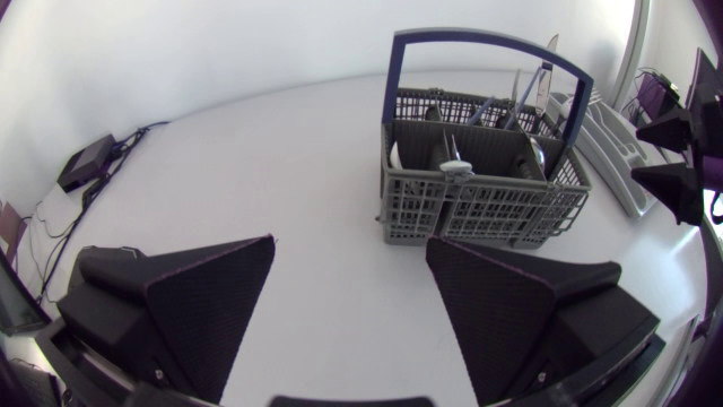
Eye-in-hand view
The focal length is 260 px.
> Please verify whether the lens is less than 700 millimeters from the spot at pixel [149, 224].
Yes.
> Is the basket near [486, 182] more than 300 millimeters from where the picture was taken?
No.
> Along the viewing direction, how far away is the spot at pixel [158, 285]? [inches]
Approx. 1.6 inches.
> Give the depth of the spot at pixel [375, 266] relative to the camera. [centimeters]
Approx. 27.0 centimeters.
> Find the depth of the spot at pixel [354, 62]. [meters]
Approx. 0.573 meters.
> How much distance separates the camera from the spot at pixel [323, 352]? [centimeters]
Approx. 20.8 centimeters.
